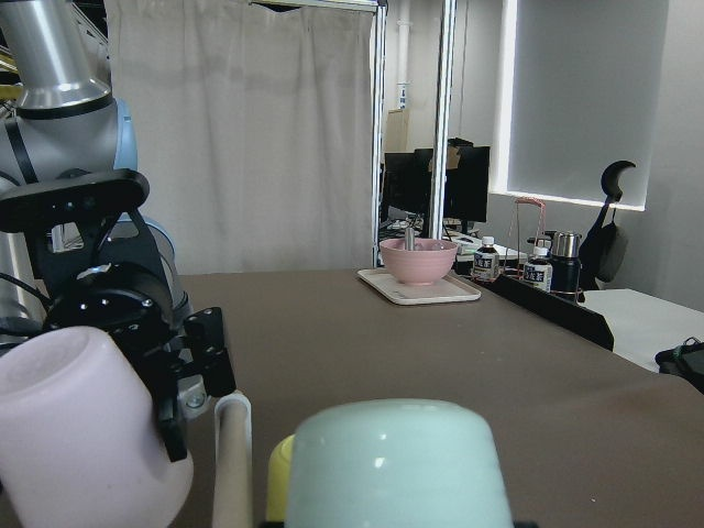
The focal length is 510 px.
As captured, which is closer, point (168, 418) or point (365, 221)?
point (168, 418)

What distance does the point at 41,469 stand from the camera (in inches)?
7.83

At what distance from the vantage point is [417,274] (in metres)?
1.215

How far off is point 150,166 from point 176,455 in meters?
1.764

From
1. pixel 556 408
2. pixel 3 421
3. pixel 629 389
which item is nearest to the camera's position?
pixel 3 421

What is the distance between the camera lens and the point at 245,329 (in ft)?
3.036

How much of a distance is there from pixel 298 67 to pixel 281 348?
1.347 meters

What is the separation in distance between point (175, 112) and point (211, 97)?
0.140 metres

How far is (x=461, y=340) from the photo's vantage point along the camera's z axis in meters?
0.890

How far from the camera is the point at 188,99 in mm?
1802

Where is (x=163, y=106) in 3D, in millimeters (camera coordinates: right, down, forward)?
(-671, -552, 1795)

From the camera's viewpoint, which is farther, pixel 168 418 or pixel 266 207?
pixel 266 207

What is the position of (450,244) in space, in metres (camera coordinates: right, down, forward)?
(0.248, -0.045, 1.302)

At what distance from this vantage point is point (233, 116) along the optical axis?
1835mm

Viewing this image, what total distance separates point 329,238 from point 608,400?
4.660ft

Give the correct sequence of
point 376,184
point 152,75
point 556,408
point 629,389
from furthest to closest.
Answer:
point 376,184
point 152,75
point 629,389
point 556,408

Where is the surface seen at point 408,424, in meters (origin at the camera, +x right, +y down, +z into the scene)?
(0.012, 0.036, 0.115)

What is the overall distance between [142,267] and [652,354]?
3.667 ft

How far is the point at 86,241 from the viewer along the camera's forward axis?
0.310 metres

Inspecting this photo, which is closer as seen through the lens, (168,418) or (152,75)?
(168,418)

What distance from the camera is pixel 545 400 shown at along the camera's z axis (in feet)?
2.198

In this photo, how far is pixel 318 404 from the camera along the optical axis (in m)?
0.652

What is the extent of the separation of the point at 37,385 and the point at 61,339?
0.033m
